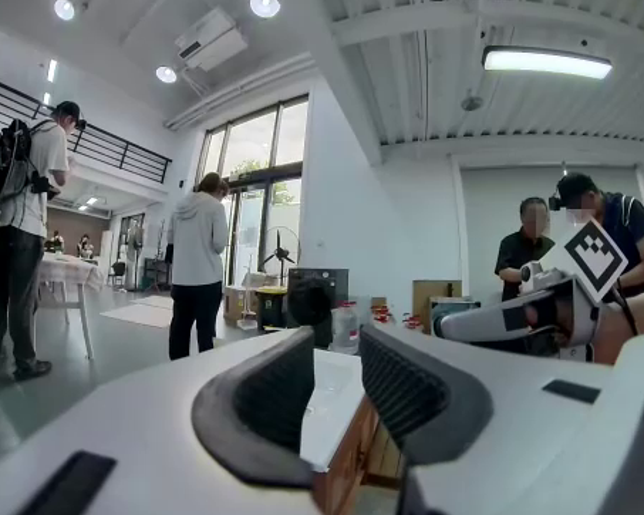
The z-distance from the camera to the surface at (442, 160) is 239 cm.
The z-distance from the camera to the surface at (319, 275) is 225 cm.
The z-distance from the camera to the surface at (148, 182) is 428 cm.
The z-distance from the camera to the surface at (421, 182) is 251 cm.
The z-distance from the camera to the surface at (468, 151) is 218 cm.
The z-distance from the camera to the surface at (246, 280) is 299 cm.
